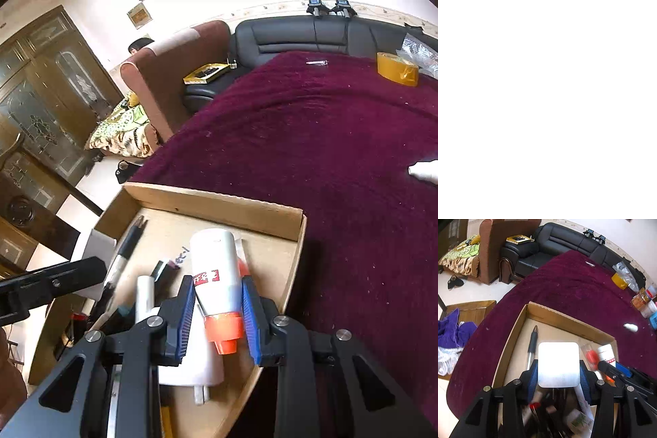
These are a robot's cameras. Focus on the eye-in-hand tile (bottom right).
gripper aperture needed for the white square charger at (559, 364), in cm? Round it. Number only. 4
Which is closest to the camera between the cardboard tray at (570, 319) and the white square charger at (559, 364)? white square charger
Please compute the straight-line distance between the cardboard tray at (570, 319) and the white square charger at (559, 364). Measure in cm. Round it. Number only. 10
